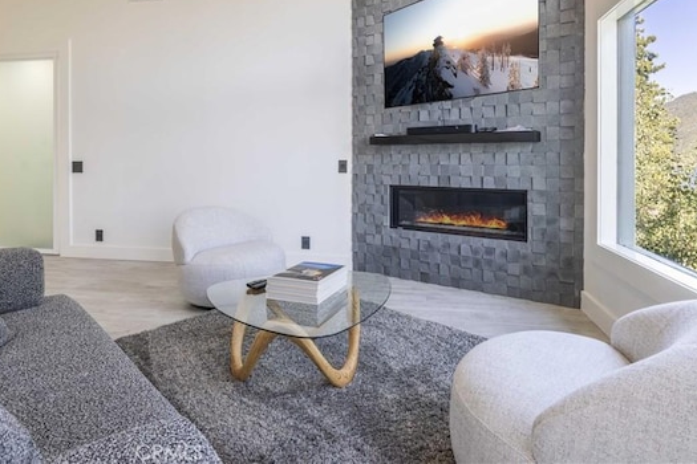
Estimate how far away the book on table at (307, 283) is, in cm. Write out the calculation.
Edge pixels: (266, 279), (346, 286)
True size ≈ 34.1 cm
Apparent size = √((346 − 266)² + (286 − 279)²) = 80 px
Focal length ≈ 410 px
Distance = focal length × true size / apparent size = 410 × 34.1 / 80 = 174.8 cm
